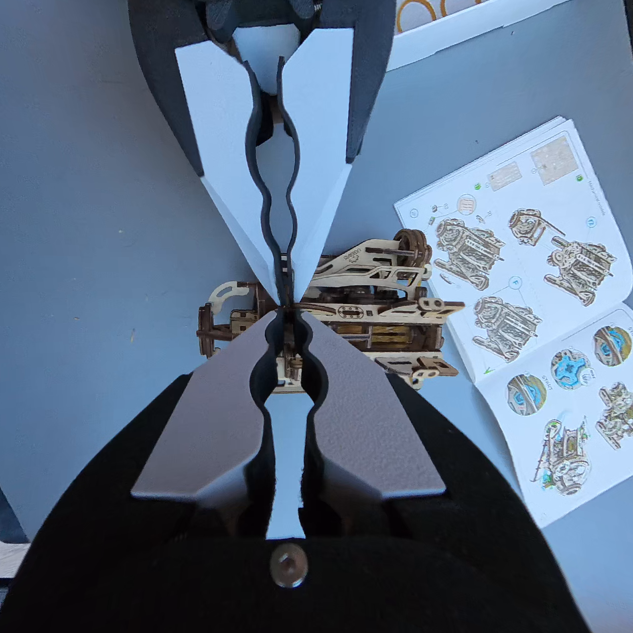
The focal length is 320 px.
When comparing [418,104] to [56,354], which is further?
[418,104]

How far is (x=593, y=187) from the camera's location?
0.880 ft

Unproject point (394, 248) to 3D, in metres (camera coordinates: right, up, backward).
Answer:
(0.047, 0.041, -0.210)

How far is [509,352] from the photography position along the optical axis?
266 mm

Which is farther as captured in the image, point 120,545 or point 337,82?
point 337,82

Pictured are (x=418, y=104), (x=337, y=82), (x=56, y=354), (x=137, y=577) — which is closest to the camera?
(x=137, y=577)

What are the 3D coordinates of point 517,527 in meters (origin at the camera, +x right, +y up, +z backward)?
(0.036, -0.039, -0.059)

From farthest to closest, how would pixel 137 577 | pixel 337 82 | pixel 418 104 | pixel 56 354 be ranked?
pixel 418 104 > pixel 56 354 > pixel 337 82 > pixel 137 577

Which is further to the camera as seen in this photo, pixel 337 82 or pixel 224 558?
pixel 337 82

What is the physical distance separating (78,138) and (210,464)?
0.794 feet

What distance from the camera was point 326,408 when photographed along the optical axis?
82 millimetres

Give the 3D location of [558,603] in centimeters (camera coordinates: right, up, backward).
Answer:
(3.7, -4.4, -4.9)

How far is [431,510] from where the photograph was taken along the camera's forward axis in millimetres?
61

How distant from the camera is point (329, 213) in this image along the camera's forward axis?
0.463 ft

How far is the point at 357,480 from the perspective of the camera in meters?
0.07

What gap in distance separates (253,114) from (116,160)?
14.1 centimetres

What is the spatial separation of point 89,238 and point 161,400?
186 mm

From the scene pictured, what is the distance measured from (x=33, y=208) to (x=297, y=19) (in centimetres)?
19.9

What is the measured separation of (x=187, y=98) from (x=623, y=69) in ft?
1.08

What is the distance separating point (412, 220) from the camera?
9.84 inches

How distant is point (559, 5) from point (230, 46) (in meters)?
0.26

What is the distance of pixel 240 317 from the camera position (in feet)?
0.55

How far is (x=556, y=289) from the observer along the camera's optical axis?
10.56 inches
